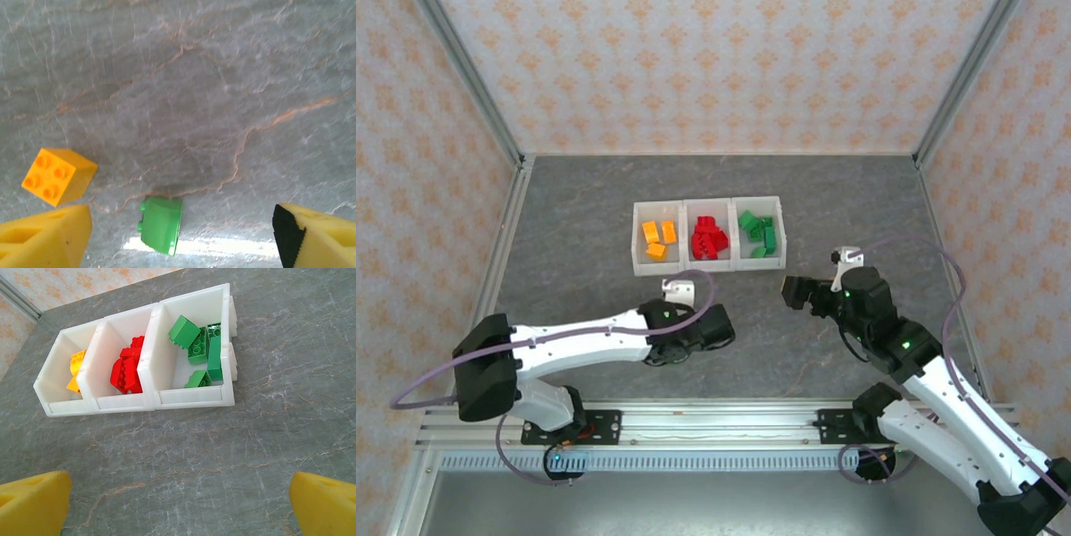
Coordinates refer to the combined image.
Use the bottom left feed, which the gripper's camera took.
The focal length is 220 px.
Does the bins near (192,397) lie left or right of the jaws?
right

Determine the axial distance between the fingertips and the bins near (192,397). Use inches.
8.0

